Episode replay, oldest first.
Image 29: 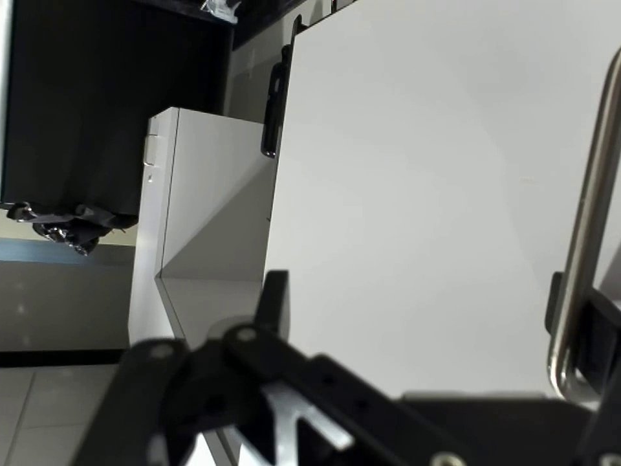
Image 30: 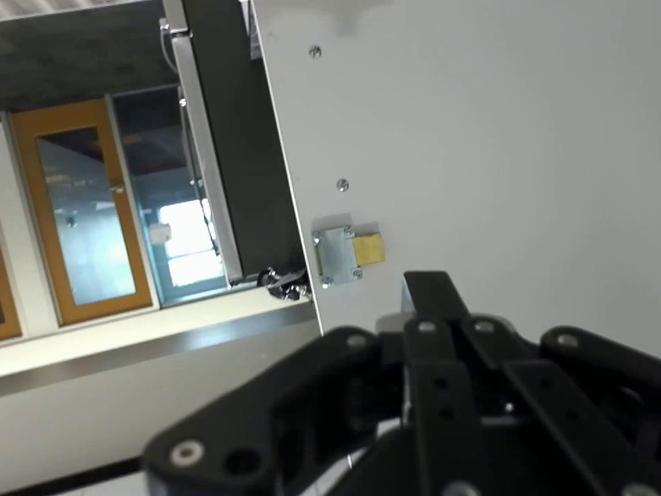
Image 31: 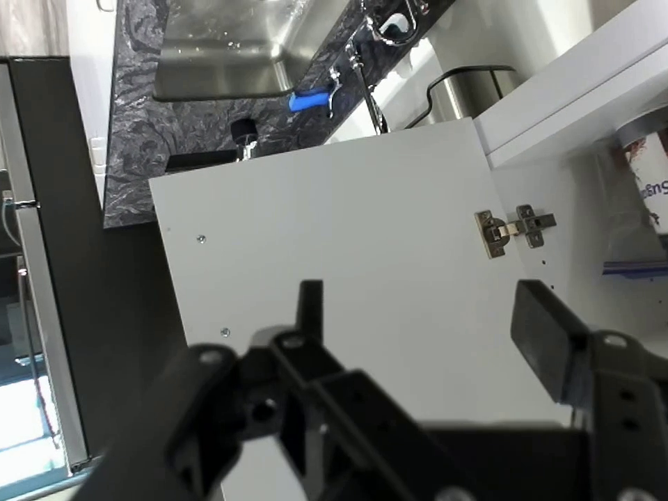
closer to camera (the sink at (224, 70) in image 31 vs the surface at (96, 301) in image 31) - the sink at (224, 70) in image 31
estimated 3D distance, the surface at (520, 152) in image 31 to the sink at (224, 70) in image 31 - 1.0 m
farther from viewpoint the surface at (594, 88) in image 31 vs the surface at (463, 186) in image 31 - the surface at (463, 186) in image 31
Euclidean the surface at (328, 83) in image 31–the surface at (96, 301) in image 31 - 1.3 m
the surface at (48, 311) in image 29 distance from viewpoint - 2.8 m
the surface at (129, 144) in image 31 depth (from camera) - 1.4 m
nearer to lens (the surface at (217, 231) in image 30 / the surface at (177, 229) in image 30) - the surface at (217, 231) in image 30
